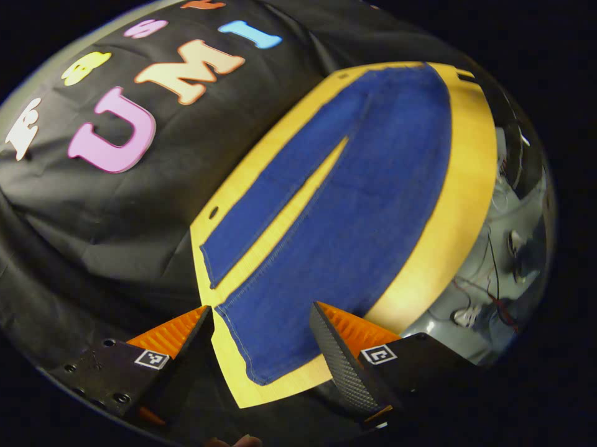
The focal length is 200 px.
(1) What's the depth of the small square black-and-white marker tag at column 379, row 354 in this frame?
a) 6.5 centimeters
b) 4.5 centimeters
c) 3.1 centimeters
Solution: a) 6.5 centimeters
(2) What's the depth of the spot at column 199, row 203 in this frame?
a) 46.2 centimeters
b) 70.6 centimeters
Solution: b) 70.6 centimeters
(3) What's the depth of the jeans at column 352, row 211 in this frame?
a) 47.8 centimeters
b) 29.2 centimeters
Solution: b) 29.2 centimeters
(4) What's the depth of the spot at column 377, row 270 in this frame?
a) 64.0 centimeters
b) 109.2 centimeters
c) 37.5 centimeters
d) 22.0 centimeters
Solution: d) 22.0 centimeters
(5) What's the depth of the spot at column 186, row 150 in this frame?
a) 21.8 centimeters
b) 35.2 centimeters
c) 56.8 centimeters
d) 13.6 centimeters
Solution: c) 56.8 centimeters
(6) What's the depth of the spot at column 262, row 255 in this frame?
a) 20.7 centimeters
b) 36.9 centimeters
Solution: b) 36.9 centimeters
